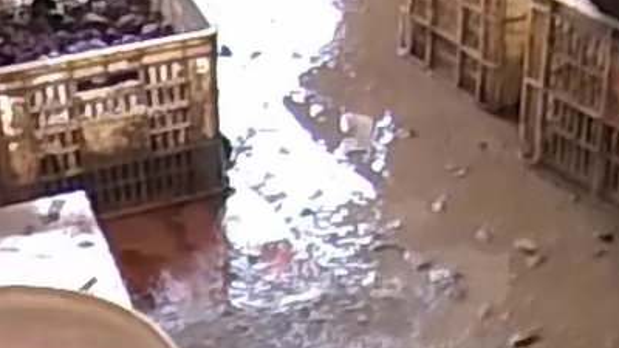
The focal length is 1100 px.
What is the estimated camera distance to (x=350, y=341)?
1.42 metres

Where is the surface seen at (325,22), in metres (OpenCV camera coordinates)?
(0.035, -0.326, 2.351)

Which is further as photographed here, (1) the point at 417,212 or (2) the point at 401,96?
(2) the point at 401,96

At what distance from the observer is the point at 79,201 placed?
145.8cm

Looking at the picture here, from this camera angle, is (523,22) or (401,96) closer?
(523,22)

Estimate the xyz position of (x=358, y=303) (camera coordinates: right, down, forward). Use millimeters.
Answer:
(65, 174, 1478)

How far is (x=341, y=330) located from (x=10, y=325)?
2.082 ft

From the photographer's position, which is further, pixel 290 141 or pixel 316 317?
pixel 290 141

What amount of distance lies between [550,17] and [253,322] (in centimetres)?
65.2

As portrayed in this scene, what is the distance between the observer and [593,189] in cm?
169.9

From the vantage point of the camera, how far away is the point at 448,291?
1499 millimetres

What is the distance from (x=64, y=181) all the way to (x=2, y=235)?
8.29 inches

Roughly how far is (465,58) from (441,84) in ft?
0.33

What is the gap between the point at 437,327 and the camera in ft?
4.71

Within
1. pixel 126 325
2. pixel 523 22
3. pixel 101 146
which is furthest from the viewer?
pixel 523 22

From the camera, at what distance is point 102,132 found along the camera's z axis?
1608 mm

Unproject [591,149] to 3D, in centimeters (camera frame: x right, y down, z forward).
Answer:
(43.2, -3.8, 168.8)

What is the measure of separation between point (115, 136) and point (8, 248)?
0.32 m

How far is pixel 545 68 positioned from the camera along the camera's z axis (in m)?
1.72

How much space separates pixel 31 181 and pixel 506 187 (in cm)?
74.4

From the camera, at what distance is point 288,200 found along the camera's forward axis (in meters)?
1.68

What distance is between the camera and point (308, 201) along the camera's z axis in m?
1.66

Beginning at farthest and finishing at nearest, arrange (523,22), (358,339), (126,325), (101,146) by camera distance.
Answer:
(523,22) → (101,146) → (358,339) → (126,325)
